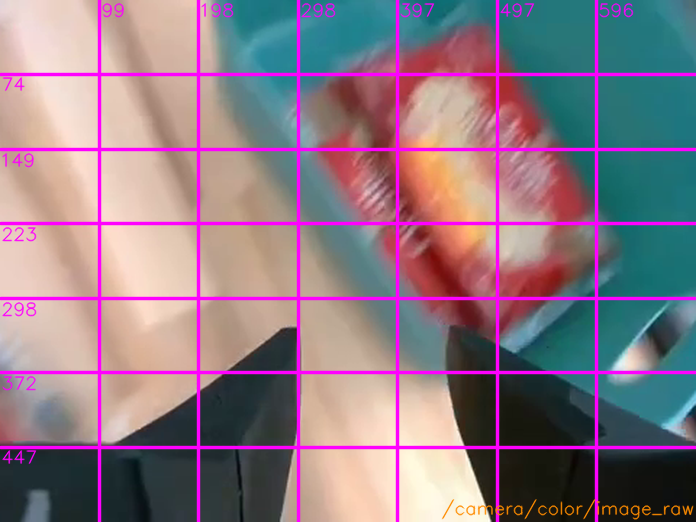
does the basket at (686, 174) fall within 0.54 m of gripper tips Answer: Yes.
